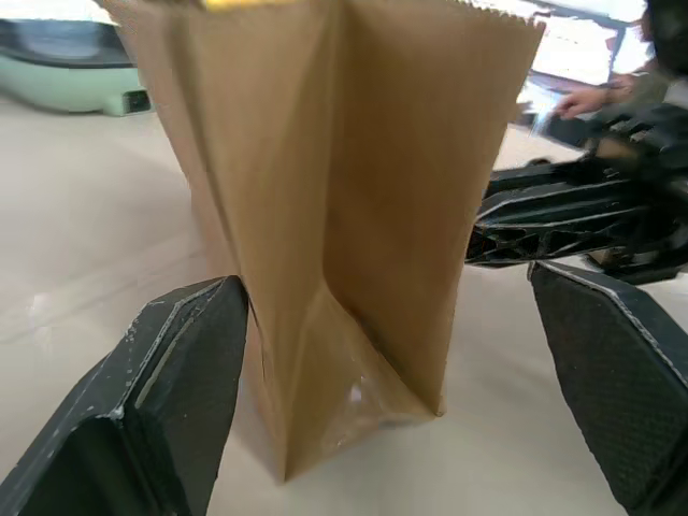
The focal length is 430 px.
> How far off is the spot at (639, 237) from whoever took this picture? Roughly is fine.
142 millimeters
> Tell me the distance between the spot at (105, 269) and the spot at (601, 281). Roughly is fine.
236 millimeters
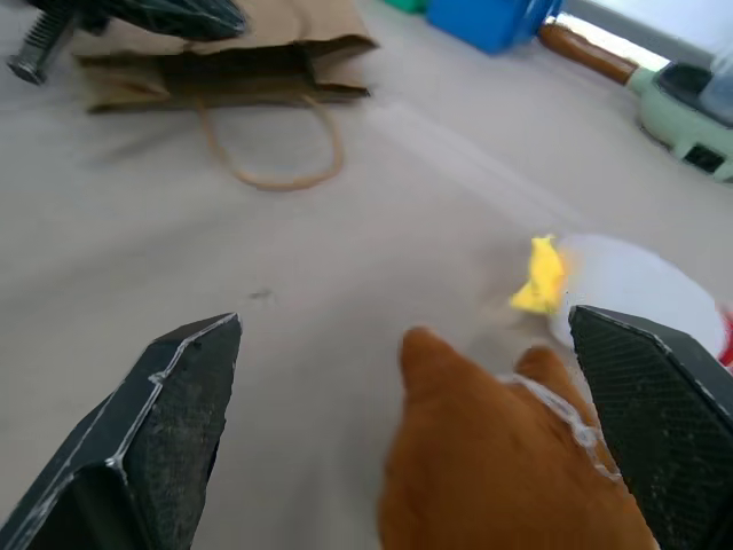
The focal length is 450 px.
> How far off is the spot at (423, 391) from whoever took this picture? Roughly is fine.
155 millimeters
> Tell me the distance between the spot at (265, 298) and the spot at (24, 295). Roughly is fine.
98 millimeters
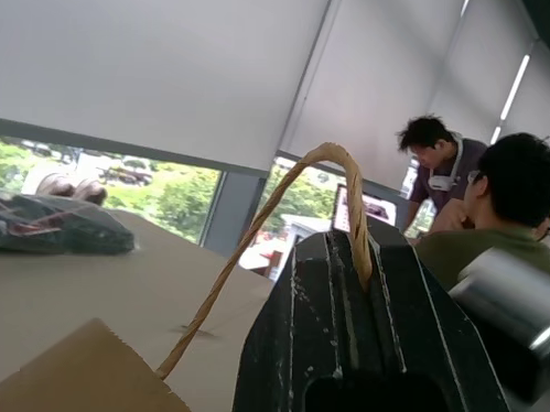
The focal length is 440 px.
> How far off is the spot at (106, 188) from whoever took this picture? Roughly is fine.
1280 millimeters
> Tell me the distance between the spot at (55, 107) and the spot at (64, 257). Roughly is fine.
420 millimeters
